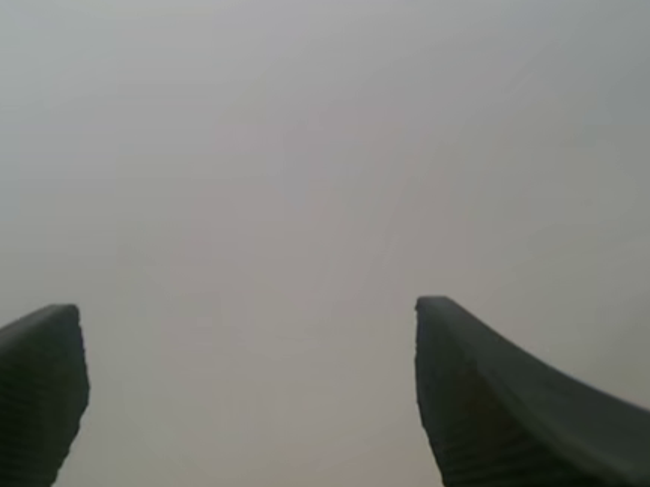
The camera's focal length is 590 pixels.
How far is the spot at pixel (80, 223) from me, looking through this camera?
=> 39.3cm.
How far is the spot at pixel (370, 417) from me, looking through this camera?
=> 49.4cm.
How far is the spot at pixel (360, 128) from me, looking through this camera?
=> 37.6cm.
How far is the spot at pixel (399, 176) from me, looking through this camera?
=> 39.4cm.
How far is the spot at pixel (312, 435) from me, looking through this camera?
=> 50.0cm.
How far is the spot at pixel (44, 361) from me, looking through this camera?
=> 10.5cm.
